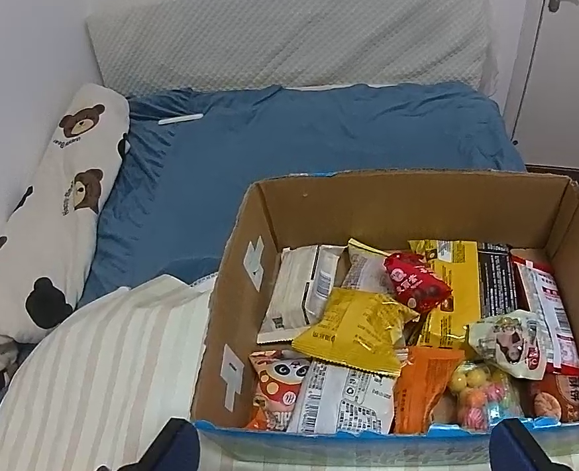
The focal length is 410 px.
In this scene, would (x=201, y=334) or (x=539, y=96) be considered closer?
(x=201, y=334)

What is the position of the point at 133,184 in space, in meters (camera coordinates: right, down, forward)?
(-0.484, -0.170, 1.197)

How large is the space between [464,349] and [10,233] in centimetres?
111.8

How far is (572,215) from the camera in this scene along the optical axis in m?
0.332

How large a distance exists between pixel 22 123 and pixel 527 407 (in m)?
1.412

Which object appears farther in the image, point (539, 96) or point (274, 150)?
point (539, 96)

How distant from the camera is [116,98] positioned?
4.326 ft

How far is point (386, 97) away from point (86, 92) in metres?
1.068

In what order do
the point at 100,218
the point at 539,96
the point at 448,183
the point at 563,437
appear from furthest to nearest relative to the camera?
1. the point at 539,96
2. the point at 100,218
3. the point at 448,183
4. the point at 563,437

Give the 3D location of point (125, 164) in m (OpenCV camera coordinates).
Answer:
(-0.537, -0.246, 1.250)

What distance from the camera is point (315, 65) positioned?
1452 mm

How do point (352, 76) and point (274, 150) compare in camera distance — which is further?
point (352, 76)

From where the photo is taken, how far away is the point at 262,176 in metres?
1.133

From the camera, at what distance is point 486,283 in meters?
0.346

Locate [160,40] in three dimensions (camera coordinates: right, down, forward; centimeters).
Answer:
(-50.8, -76.4, 139.4)

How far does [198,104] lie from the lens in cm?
144.6

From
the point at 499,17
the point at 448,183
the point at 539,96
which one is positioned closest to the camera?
the point at 448,183

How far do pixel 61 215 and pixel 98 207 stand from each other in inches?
4.38

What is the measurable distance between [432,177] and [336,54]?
1.219 metres

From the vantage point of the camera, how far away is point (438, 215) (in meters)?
0.396

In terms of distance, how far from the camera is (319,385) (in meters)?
0.290

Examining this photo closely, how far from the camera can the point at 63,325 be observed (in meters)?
0.459

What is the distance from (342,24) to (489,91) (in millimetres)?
666
